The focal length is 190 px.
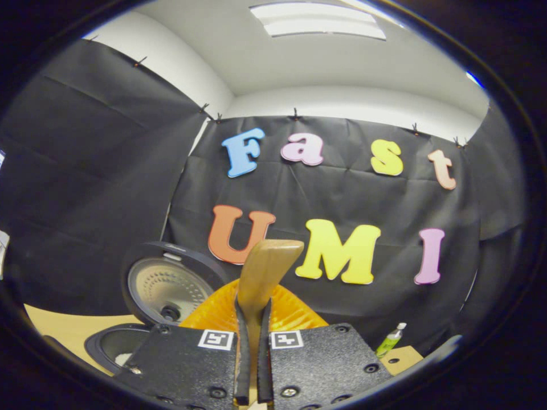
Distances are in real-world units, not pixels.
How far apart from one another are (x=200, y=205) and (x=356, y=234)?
78.8 centimetres

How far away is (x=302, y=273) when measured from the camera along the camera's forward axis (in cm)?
73.2

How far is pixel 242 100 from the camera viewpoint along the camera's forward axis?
208.2cm

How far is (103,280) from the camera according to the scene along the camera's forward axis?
519 millimetres

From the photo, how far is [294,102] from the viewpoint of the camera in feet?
5.830

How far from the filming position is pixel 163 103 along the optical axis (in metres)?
0.784

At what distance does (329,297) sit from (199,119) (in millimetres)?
1398

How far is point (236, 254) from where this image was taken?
2.616 feet

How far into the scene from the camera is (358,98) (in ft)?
5.355

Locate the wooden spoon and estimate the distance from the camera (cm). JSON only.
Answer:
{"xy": [264, 274], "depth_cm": 9.6}

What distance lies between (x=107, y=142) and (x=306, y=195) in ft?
3.378

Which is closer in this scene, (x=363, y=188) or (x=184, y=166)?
(x=363, y=188)

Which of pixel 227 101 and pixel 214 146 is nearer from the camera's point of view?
pixel 214 146

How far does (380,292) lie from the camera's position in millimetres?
624

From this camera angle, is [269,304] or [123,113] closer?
[269,304]

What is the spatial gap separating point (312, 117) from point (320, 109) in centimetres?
82.0

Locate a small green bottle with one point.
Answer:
(391, 340)

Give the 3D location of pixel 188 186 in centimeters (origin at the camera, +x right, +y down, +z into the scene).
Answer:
(-47.6, -12.1, 95.3)

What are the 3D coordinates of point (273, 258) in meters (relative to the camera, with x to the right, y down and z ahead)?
(0.000, 0.033, 0.096)
